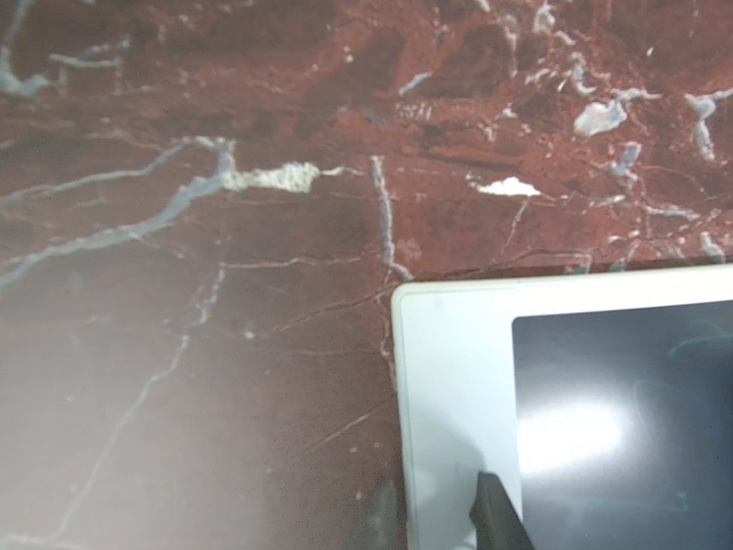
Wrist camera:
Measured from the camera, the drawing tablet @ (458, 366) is 0.093 metres away.
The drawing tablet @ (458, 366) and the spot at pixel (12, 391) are 0.096 metres apart.
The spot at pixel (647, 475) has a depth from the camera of 0.094 metres.
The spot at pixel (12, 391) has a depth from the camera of 0.102 metres.
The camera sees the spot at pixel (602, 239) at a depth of 0.092 metres.
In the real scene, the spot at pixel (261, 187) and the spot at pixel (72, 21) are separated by 0.048 metres, point to point.
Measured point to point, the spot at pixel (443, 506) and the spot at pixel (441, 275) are 0.052 metres apart.
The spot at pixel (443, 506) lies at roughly 0.097 metres from the camera.
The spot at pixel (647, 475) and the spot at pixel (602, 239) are 0.057 metres apart.
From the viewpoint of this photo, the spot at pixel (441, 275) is 0.094 metres away.
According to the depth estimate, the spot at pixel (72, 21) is 0.093 metres from the camera.
